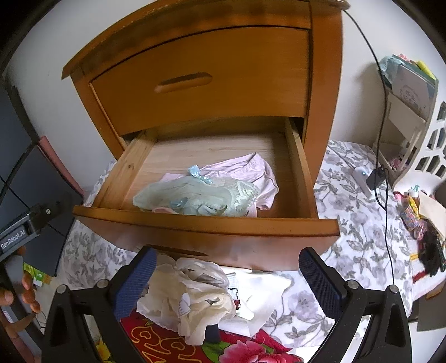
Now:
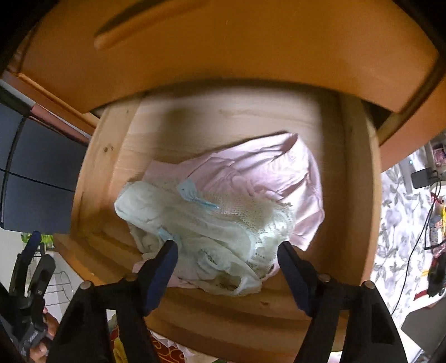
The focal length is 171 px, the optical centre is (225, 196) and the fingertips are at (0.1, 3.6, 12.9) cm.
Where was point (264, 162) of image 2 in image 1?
[237, 169]
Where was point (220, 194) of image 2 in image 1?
[212, 177]
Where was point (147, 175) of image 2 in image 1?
[163, 180]
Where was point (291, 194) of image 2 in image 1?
[255, 181]
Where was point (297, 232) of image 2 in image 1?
[262, 198]
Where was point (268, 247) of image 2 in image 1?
[243, 204]
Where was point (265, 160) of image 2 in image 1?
[238, 168]
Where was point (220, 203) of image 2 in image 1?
[213, 181]
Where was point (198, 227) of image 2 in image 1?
[200, 191]
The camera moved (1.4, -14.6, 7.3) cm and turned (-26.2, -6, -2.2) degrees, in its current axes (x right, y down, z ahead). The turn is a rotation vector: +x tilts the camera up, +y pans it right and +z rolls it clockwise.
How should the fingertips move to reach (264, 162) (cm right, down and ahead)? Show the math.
Match in image 1: (237, 169)
Lens distortion: small
Without the rotation = (237, 169) rotated by (26.2, 6, 2.2) degrees = (263, 75)
Shift in y = 75 - 162 = -87 px
Pixels from centre = 75 - 196 = -121 px
Depth = (focal length * move down - pixels from centre * move ahead) / shift = (171 * (-14.6) - (-121) * 7.3) / (-87) = (-2496.6 - (-883.3)) / (-87) = -1613.3 / (-87) = 18.5 cm
Right of the camera = (x - centre x) * depth / focal length = (264 - 225) * 18.5 / 171 = 4.2 cm
Down from the camera = (y - centre y) * depth / focal length = (162 - 196) * 18.5 / 171 = -3.7 cm
From the fingertips = (right, down, depth) - fingertips = (4.2, -3.7, 18.5) - (0.1, 3.6, 12.9) = (4.1, -7.3, 5.6) cm
Between the fingers? no
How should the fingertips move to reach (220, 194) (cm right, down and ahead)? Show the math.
Match in image 1: (212, 177)
Lens distortion: small
Without the rotation = (212, 177) rotated by (26.2, 6, 2.2) degrees = (232, 87)
Shift in y = 87 - 194 = -107 px
Pixels from centre = 87 - 196 = -109 px
Depth = (focal length * move down - pixels from centre * move ahead) / shift = (171 * (-14.6) - (-109) * 7.3) / (-107) = (-2496.6 - (-795.7)) / (-107) = -1700.9 / (-107) = 15.9 cm
Right of the camera = (x - centre x) * depth / focal length = (220 - 225) * 15.9 / 171 = -0.5 cm
Down from the camera = (y - centre y) * depth / focal length = (194 - 196) * 15.9 / 171 = -0.2 cm
From the fingertips = (right, down, depth) - fingertips = (-0.5, -0.2, 15.9) - (0.1, 3.6, 12.9) = (-0.6, -3.8, 3.0) cm
Between the fingers? no
